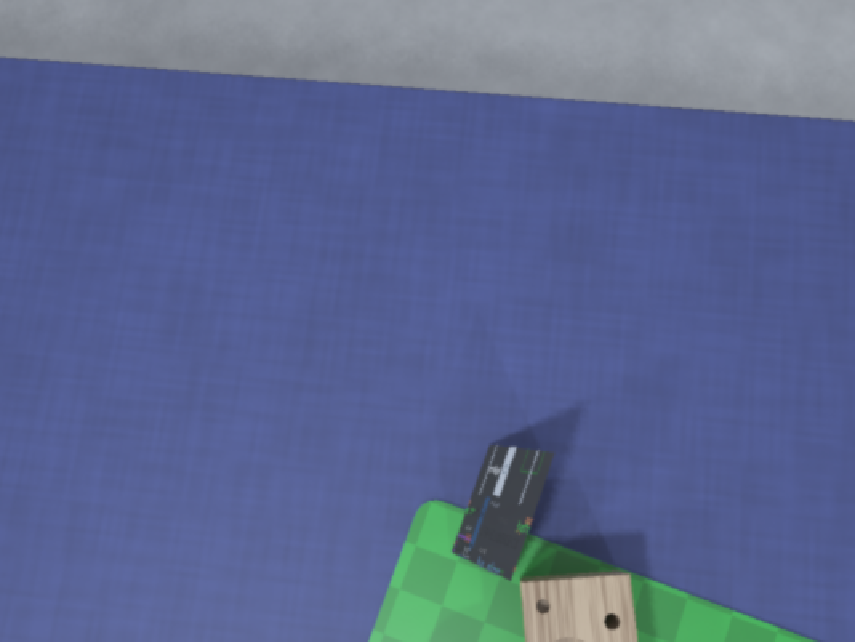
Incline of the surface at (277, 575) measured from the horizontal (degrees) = 0
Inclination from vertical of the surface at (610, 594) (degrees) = 90
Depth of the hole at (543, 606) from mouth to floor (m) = 0.009
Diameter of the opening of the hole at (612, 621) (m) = 0.007
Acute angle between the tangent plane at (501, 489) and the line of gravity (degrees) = 22
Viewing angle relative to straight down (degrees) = 13
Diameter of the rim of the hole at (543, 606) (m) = 0.006
